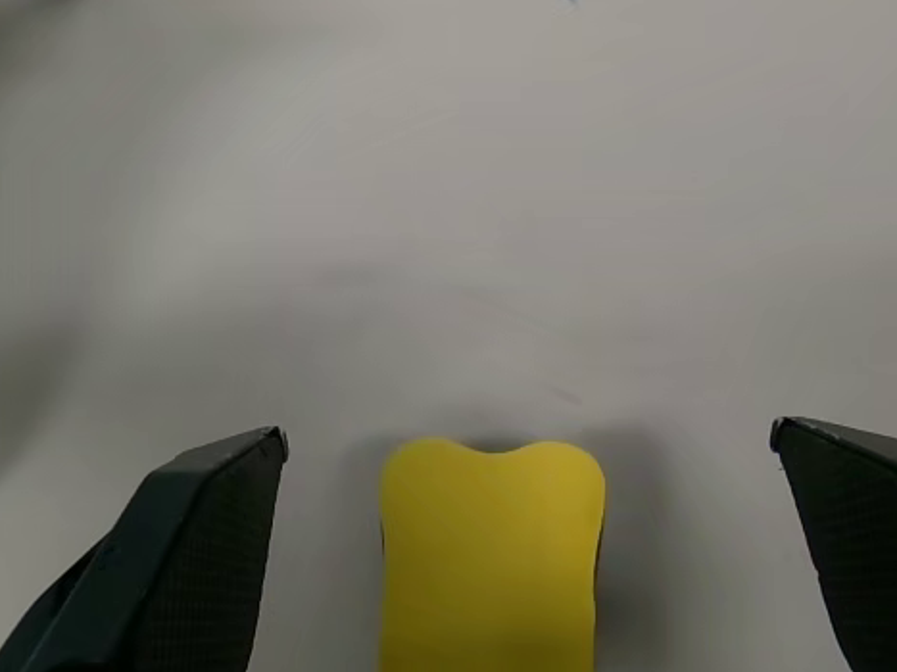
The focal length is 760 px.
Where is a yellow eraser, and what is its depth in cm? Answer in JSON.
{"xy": [488, 626], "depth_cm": 10.6}
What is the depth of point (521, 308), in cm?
14.5
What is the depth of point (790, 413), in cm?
13.3
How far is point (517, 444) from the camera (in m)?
0.132
